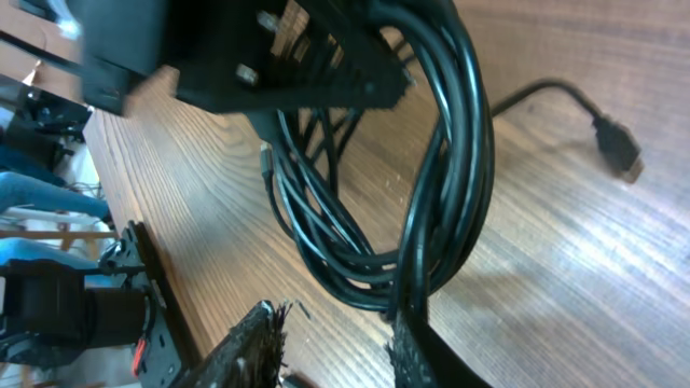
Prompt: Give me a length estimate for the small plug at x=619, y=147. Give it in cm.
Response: 4.3 centimeters.

